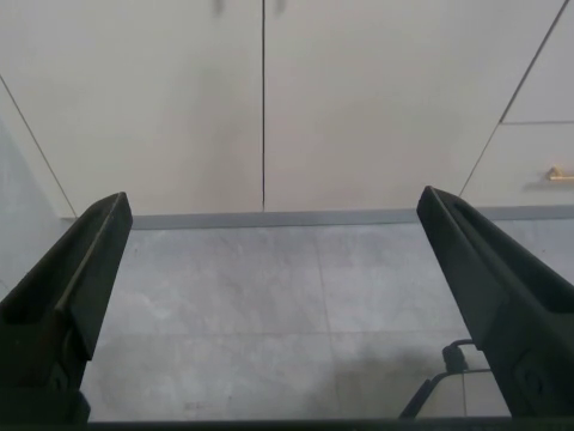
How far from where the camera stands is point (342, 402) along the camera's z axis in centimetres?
76.4

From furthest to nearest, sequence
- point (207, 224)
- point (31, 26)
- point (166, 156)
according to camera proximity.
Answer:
point (207, 224) → point (166, 156) → point (31, 26)

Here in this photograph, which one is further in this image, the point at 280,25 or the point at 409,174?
the point at 409,174

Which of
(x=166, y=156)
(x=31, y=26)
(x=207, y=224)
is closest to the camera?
(x=31, y=26)

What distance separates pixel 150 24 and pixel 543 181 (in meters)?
0.849

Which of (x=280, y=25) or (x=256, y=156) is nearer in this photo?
(x=280, y=25)

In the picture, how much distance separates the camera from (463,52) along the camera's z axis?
2.103ft

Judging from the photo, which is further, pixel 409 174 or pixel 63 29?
pixel 409 174

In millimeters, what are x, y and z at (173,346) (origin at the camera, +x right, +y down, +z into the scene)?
(-240, 279, 808)

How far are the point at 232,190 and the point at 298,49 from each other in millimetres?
333

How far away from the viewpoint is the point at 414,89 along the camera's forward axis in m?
0.683

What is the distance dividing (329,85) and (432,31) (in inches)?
6.58

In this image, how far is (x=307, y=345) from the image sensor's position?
2.721 ft

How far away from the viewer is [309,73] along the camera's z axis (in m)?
0.641

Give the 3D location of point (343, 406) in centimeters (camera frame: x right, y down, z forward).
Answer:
(10.9, 36.8, 75.9)

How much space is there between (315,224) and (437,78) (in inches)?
18.84

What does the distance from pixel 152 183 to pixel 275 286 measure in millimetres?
367

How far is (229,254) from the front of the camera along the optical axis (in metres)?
0.979

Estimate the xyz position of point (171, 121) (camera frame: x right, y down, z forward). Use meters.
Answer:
(-0.207, -0.168, 0.686)

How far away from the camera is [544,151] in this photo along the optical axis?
2.713 ft

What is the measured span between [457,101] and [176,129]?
499 mm

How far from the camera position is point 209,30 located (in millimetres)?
571

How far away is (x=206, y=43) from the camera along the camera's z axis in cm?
58.5
